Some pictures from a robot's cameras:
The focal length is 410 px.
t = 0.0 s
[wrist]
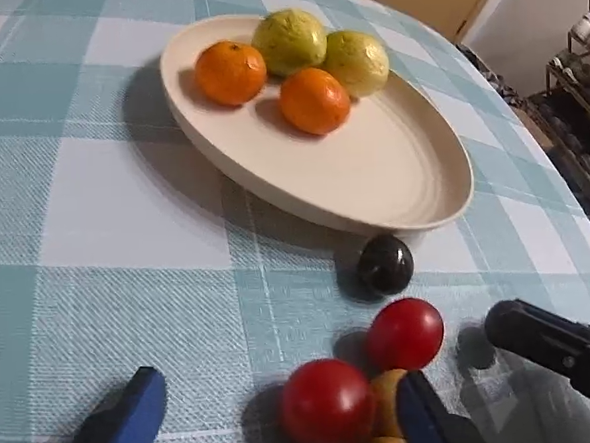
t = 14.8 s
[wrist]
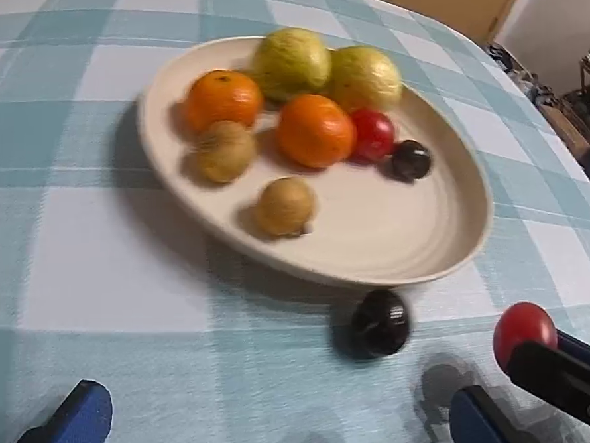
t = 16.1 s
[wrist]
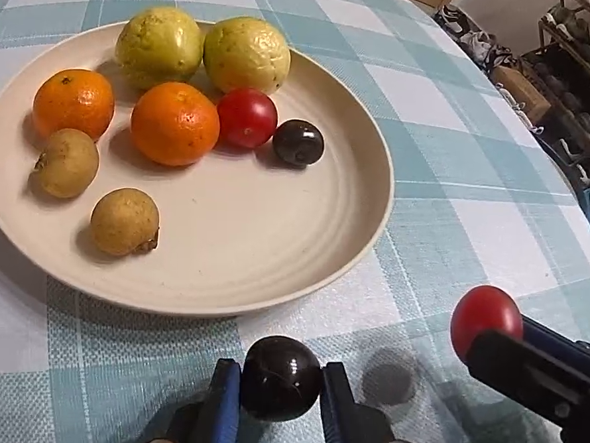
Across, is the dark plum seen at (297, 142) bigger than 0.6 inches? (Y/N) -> Y
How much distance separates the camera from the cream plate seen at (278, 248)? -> Around 7.0 inches
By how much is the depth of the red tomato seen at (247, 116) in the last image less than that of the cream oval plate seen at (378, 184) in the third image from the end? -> 1.7 inches
